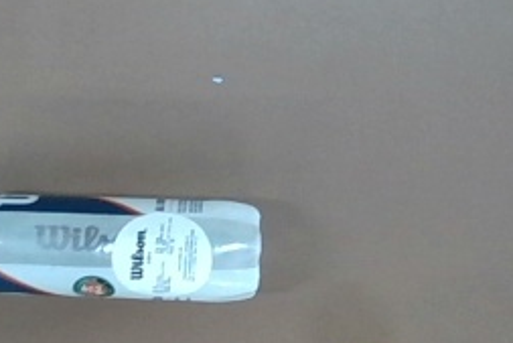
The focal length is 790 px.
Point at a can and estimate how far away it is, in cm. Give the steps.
Location: (144, 248)
Endpoints: (108, 296), (111, 197)
Size in the image = √((111 - 108)² + (296 - 197)²) = 99 px
Physical size ≈ 7.1 cm
Distance = focal length × physical size / size in the image = 790 × 7.1 / 99 = 56.7 cm
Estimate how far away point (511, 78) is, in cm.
58.5
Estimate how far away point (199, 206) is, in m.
0.566
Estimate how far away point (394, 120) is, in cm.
59.4
